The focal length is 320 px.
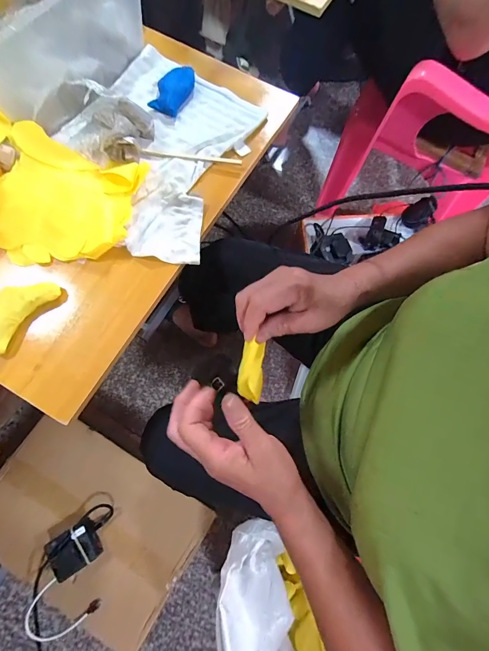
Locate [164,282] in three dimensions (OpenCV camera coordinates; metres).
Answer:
(-0.111, -0.059, 0.446)

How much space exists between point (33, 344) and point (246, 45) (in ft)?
4.039

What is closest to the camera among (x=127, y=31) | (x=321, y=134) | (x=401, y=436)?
(x=401, y=436)

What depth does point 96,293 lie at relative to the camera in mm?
439

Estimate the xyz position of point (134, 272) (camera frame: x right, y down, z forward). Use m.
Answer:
(-0.151, -0.074, 0.445)

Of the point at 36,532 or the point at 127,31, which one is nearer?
the point at 127,31

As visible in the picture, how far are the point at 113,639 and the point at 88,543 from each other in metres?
0.164

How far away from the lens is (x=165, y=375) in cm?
89.5

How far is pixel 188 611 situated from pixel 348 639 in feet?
2.188

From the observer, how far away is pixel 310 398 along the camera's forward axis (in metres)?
0.417

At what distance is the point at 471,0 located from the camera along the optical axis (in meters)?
0.457

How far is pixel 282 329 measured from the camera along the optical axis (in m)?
0.312

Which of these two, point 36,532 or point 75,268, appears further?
point 36,532

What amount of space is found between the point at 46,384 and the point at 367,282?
391 millimetres

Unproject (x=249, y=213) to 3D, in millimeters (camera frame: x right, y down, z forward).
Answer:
(15, -362, 1037)

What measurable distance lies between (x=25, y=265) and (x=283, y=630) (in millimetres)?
701

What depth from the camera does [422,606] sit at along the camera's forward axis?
0.612ft

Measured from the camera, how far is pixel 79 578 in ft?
1.940

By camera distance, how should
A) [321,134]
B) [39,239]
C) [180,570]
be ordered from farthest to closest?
[321,134] → [180,570] → [39,239]

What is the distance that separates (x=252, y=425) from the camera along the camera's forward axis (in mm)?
272

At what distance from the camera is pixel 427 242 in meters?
0.350

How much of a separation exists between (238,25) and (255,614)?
1519 millimetres

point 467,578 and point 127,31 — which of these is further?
point 127,31
